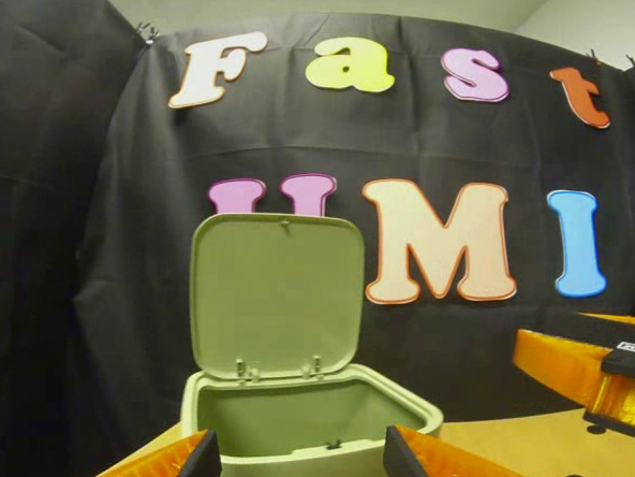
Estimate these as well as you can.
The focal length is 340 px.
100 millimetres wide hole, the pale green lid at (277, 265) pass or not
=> No.
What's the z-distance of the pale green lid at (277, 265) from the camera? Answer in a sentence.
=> By my estimate, the pale green lid at (277, 265) is 364 millimetres from the camera.
